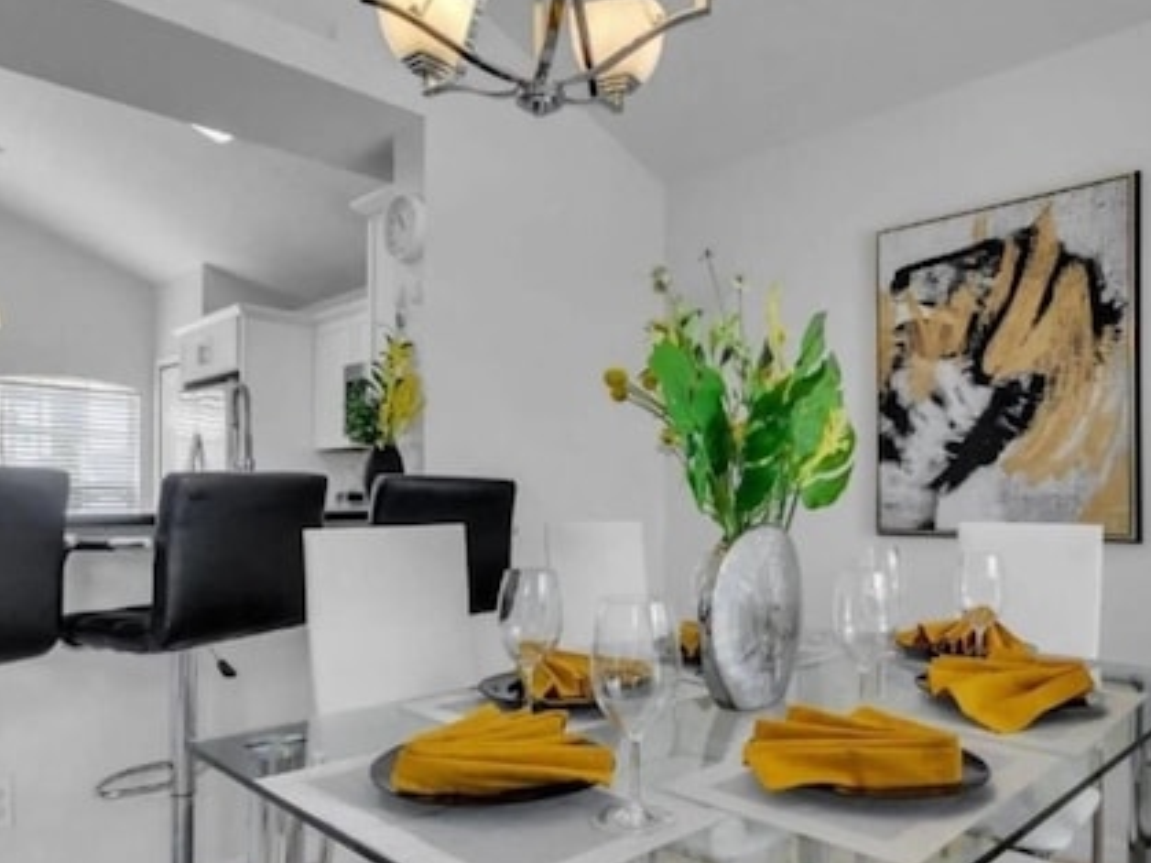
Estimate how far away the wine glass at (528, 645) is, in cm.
113.2
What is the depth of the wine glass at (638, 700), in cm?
81.7
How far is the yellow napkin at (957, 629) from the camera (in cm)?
147.8
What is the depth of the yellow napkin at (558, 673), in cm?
123.2
